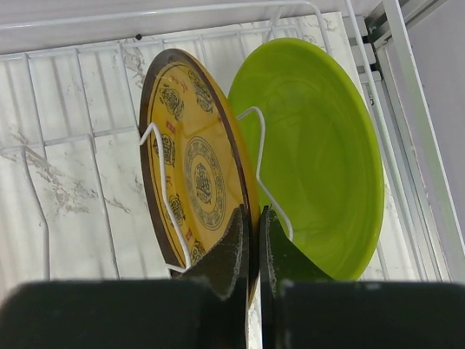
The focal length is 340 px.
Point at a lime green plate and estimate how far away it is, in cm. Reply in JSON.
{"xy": [323, 171], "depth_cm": 18.8}
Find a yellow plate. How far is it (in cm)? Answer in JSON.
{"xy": [208, 181], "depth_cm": 17.8}
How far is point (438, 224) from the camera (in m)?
0.328
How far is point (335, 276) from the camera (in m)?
0.174
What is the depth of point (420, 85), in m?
0.188
